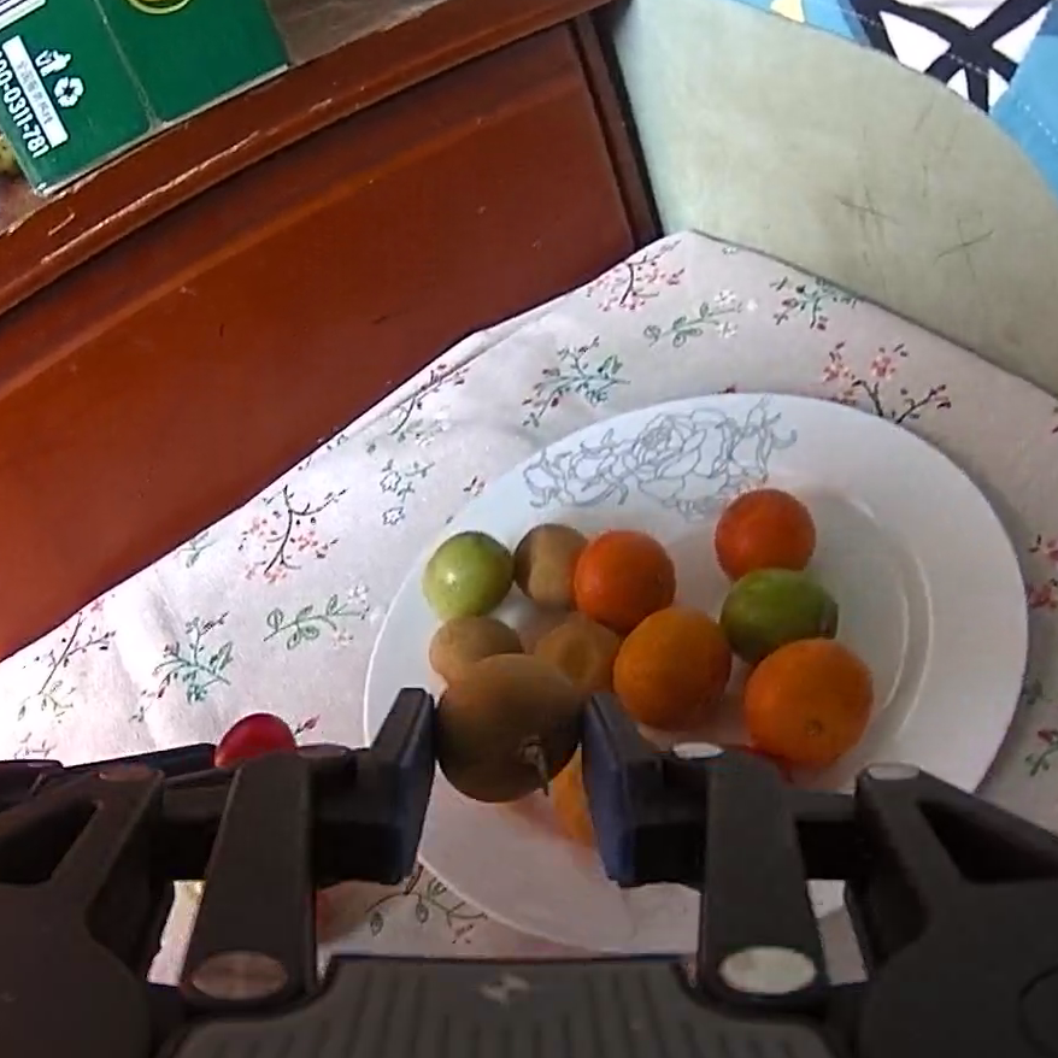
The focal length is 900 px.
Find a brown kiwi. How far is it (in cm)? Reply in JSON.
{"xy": [511, 715], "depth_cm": 13.1}
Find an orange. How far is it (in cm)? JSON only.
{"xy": [805, 699], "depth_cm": 20.7}
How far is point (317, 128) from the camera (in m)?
0.350
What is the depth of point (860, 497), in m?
0.275
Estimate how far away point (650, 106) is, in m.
0.411
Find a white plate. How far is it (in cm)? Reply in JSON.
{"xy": [912, 552], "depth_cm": 25.2}
